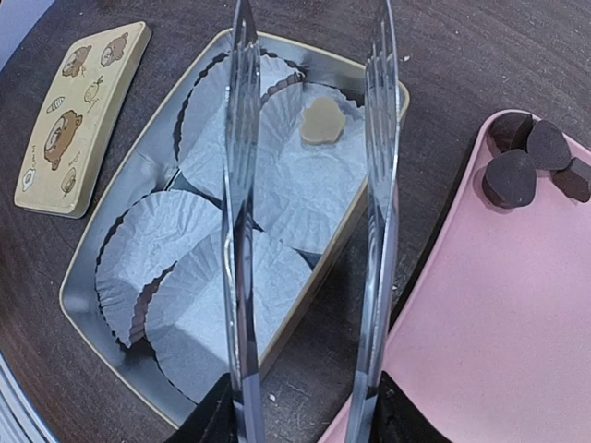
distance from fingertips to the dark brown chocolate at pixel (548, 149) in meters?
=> About 0.177 metres.
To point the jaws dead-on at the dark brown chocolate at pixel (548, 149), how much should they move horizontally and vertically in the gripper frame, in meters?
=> Aligning the claw with the dark brown chocolate at pixel (548, 149) in the tool frame takes 0.142 metres to the right and 0.068 metres up.
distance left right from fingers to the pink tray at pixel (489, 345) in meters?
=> 0.101 metres to the right to line up with the pink tray.
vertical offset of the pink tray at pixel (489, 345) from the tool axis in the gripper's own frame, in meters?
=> The up/down move of the end effector in its own frame that lines it up with the pink tray at pixel (489, 345) is 0.032 metres down.
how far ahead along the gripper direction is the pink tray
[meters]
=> About 0.038 metres along the axis.
